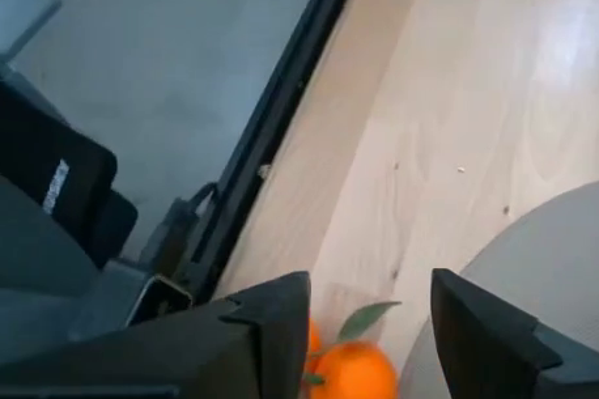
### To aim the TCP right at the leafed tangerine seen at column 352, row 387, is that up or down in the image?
To aim directly at the leafed tangerine seen at column 352, row 387, the end effector must shift, in its own camera frame, down.

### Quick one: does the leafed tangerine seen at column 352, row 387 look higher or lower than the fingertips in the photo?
The leafed tangerine seen at column 352, row 387 is lower in the photo.

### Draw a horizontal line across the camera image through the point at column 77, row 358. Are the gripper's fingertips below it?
No.

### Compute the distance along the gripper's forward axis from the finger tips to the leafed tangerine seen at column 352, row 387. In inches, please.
Along the tool axis, the leafed tangerine seen at column 352, row 387 sits beyond the tool tip by 1.8 inches.

